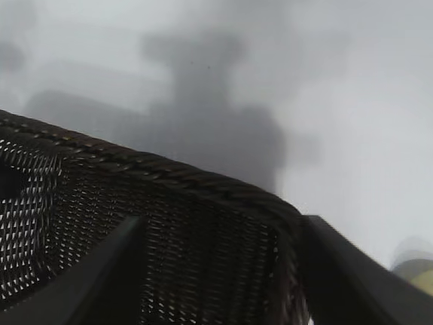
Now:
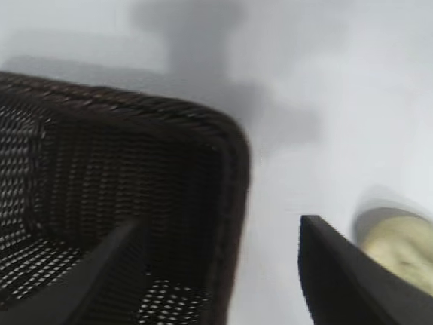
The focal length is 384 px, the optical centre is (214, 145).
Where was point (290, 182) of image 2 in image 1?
hidden
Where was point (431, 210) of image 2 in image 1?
out of view
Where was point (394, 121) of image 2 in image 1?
[430, 170]
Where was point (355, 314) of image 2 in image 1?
on the gripper
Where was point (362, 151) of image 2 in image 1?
[396, 199]
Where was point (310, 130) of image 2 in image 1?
[340, 176]
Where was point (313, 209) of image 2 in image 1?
hidden
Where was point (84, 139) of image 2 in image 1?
[102, 179]
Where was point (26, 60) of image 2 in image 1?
[45, 98]
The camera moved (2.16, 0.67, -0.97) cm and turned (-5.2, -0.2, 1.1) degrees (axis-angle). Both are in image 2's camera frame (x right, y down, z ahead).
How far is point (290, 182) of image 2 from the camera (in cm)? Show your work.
Match in image 1: hidden, so can't triangulate
Depth ≈ 31.3 cm
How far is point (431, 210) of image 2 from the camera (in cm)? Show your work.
Match in image 1: out of view, so can't triangulate
Depth ≈ 27.6 cm
